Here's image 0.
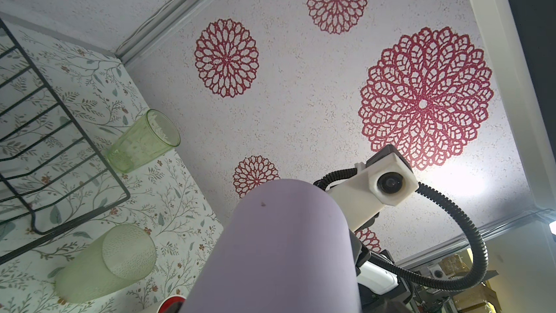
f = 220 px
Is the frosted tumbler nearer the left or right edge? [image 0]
left

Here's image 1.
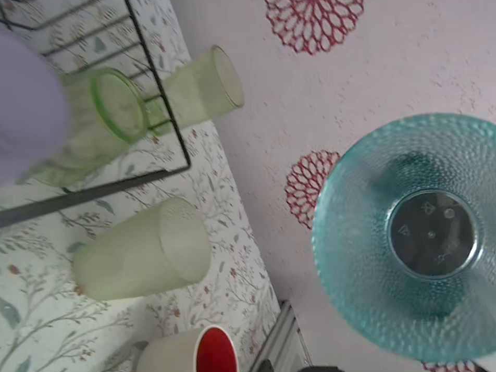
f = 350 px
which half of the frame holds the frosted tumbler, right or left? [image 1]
left

